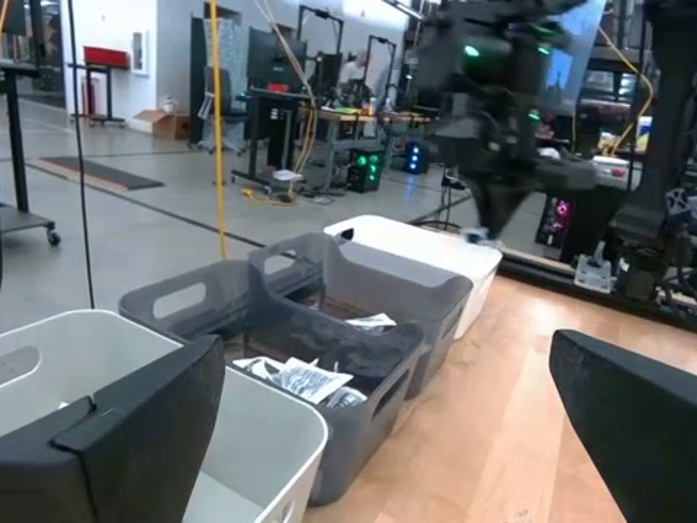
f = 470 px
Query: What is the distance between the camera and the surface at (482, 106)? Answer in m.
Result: 0.419 m
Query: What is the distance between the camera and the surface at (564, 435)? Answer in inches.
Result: 14.9 in
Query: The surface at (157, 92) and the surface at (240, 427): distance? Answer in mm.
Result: 4948 mm
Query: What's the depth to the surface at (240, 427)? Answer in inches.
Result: 10.2 in
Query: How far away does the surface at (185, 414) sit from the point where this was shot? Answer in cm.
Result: 8.5 cm
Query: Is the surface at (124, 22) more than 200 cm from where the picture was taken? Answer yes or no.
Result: yes
